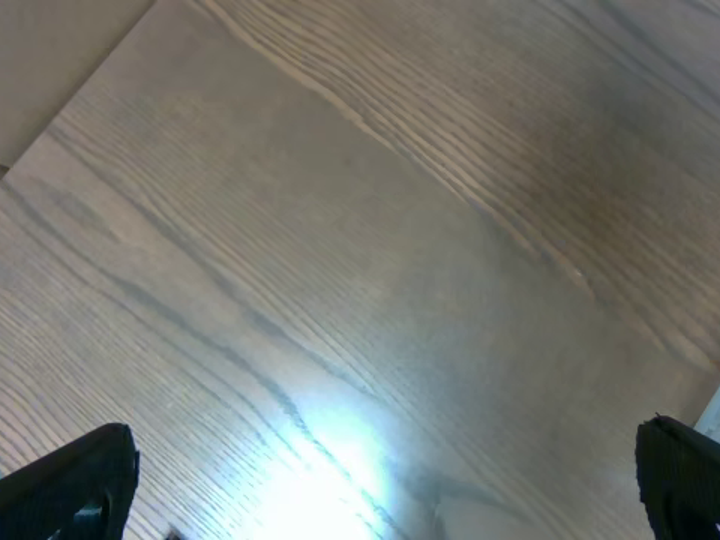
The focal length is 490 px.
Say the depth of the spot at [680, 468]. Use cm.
I'd say 7.8 cm.
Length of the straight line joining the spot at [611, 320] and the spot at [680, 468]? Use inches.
Best guess: 14.3 in.
